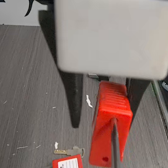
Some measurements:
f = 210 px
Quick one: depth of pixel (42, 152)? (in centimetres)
38
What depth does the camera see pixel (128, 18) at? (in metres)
0.06
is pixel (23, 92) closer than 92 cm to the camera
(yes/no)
yes
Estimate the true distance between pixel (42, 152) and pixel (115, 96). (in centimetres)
28
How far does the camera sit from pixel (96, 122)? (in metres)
0.12
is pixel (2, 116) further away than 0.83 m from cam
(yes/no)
no
